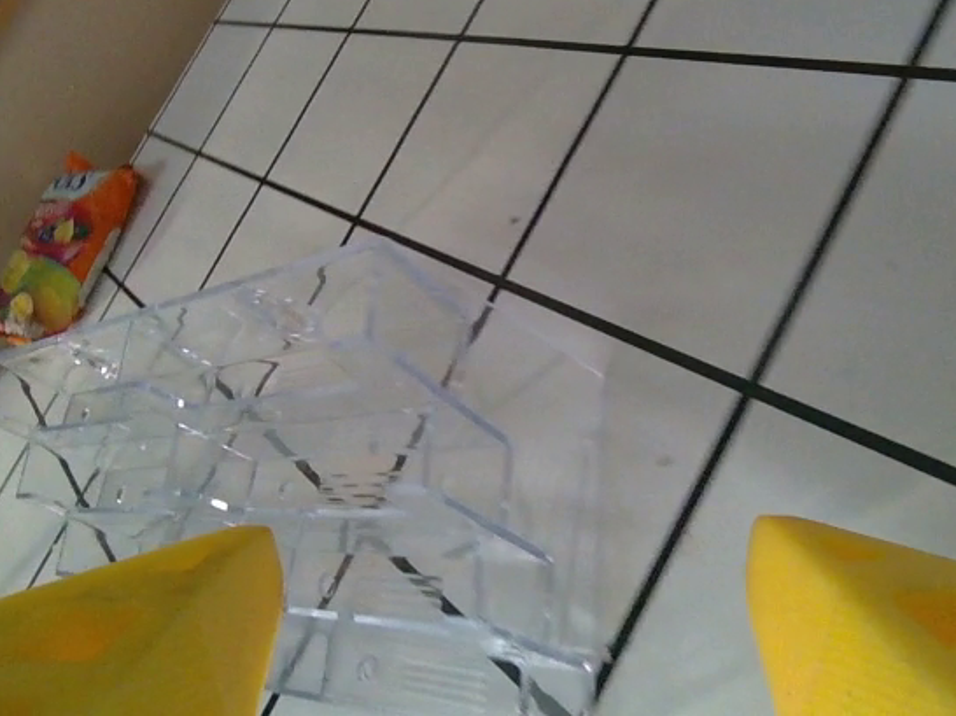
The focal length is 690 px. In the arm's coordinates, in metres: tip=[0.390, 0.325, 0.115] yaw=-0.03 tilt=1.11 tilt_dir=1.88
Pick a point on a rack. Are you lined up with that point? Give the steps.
Rack: pixel (310, 454)
Where the gripper would land if it went straight down: (743, 625)
Error right in the picture ≈ -0.160 m
Error up in the picture ≈ 0.073 m
Picture right, in the arm's axes = (cos(yaw), sin(yaw)) = (cos(-0.03), sin(-0.03)) = (1.000, -0.030)
Picture up, in the arm's axes = (-sin(yaw), cos(yaw)) = (0.030, 1.000)
Move = error right × picture right + error up × picture up = -0.160 × (1.000, -0.030) + 0.073 × (0.030, 1.000) = (-0.158, 0.078) m
Target = tip + move = (0.390, 0.325) + (-0.158, 0.078) = (0.232, 0.403) m
Length of the move = √((-0.158)² + 0.078²) = 0.176 m
Lined up (within 0.02 m)? 0.176 ≥ 0.02, so no
